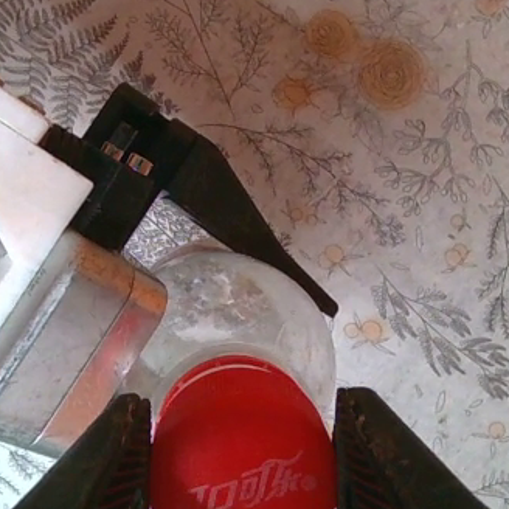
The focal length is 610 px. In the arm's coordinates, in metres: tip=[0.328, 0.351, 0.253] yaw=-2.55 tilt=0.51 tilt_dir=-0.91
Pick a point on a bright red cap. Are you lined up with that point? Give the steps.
Bright red cap: pixel (245, 489)
Going straight down, the gripper lands at: (243, 420)
Offset right in the picture ≈ 0.001 m
Offset up in the picture ≈ -0.008 m
Picture right, in the arm's axes = (cos(yaw), sin(yaw)) = (cos(-2.55), sin(-2.55)) = (-0.830, -0.558)
Picture up, in the arm's axes = (-sin(yaw), cos(yaw)) = (0.558, -0.830)
Move = offset right × picture right + offset up × picture up = 0.001 × (-0.830, -0.558) + (-0.008) × (0.558, -0.830) = (-0.005, 0.006) m
New position = tip + move = (0.328, 0.351) + (-0.005, 0.006) = (0.323, 0.357) m
Length of the move = √((-0.005)² + 0.006²) = 0.008 m
Lined up (within 0.02 m)? 0.008 < 0.02, so yes
